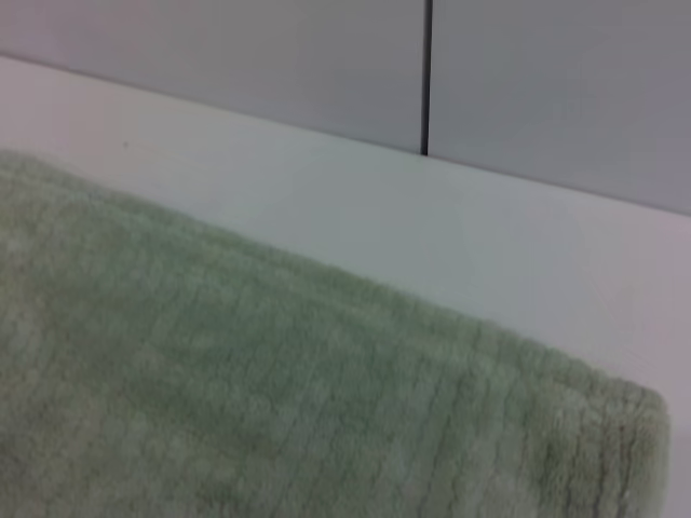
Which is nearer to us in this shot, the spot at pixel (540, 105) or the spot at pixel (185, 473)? the spot at pixel (185, 473)
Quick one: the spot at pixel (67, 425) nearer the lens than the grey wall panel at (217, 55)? yes
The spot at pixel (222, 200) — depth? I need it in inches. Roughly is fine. 11 inches
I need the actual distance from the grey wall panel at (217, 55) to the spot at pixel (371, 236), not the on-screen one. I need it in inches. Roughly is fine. 5 inches
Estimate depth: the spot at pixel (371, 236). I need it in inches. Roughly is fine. 11 inches
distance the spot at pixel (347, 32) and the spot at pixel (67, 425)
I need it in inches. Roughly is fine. 7 inches
